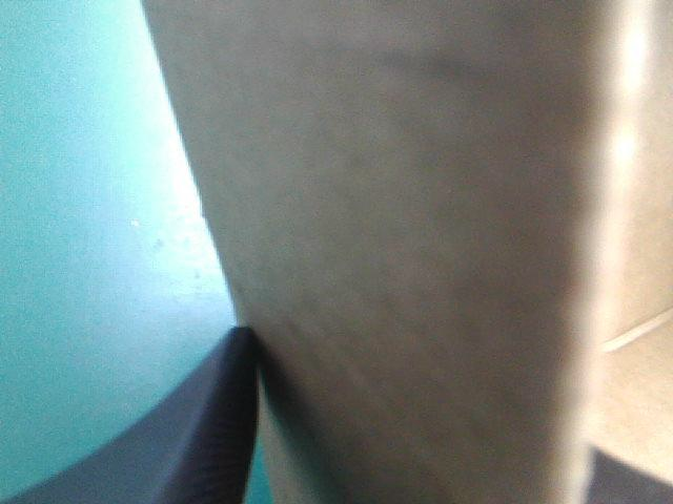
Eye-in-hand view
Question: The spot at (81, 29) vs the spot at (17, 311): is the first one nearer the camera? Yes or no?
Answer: No.

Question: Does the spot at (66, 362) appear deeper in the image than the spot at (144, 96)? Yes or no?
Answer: No.

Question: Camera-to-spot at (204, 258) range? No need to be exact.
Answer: 37cm.

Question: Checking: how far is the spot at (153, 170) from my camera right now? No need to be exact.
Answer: 38cm.

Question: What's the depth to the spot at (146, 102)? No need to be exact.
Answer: 40cm.

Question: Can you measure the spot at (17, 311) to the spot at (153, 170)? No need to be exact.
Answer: 13cm.

